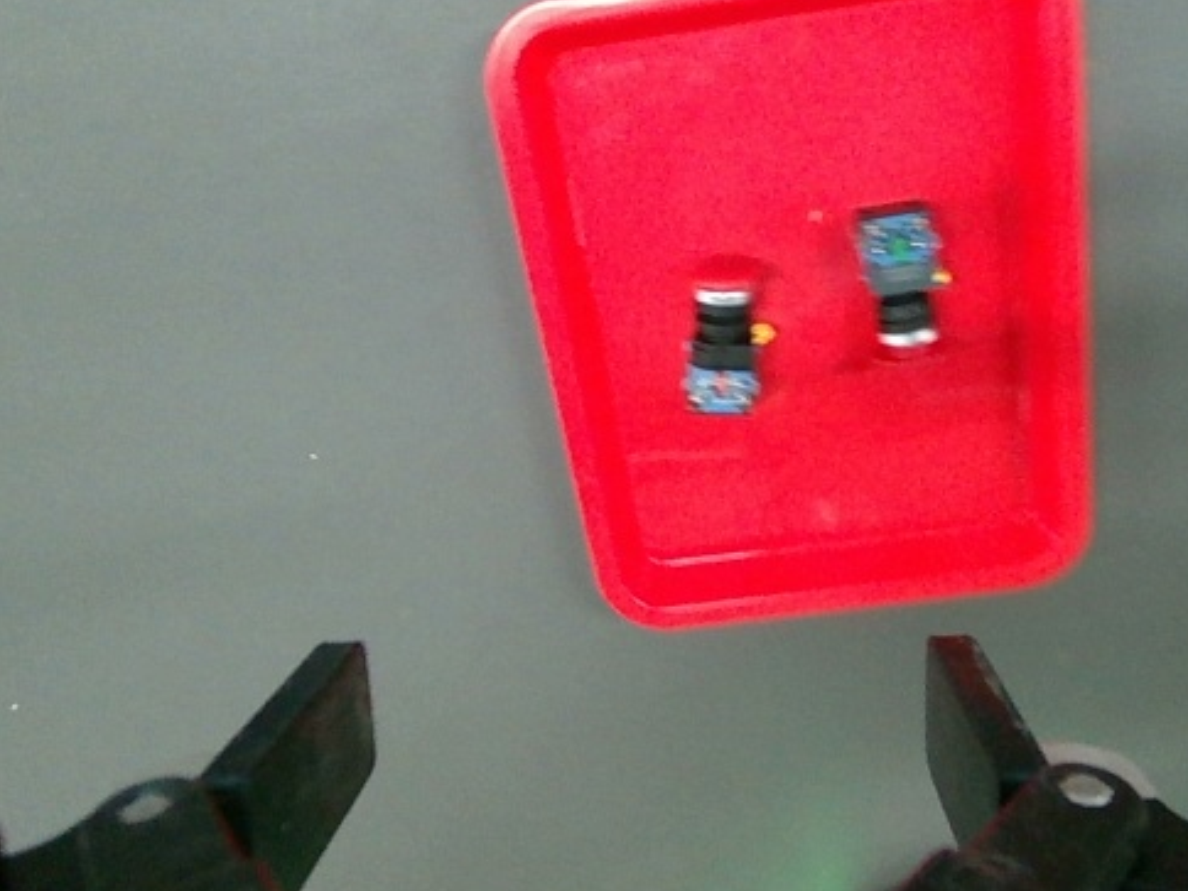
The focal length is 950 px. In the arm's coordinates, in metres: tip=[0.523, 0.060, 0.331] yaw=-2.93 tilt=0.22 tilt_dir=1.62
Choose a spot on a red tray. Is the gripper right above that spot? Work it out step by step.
Red tray: at (690, 121)
Spot straight below the gripper: (714, 265)
Offset right in the picture ≈ -0.010 m
Offset up in the picture ≈ 0.071 m
Picture right, in the arm's axes = (cos(yaw), sin(yaw)) = (cos(-2.93), sin(-2.93)) = (-0.978, -0.210)
Picture up, in the arm's axes = (-sin(yaw), cos(yaw)) = (0.210, -0.978)
Move = offset right × picture right + offset up × picture up = -0.010 × (-0.978, -0.210) + 0.071 × (0.210, -0.978) = (0.025, -0.067) m
New position = tip + move = (0.523, 0.060) + (0.025, -0.067) = (0.548, -0.007) m
Length of the move = √(0.025² + (-0.067)²) = 0.072 m
Lined up (within 0.02 m)? 0.072 ≥ 0.02, so no
